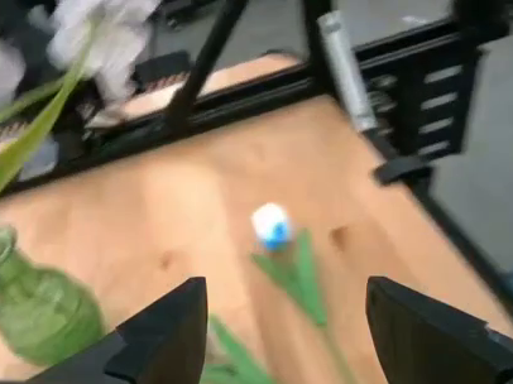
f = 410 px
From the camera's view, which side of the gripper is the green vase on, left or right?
left
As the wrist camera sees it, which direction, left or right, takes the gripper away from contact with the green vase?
right
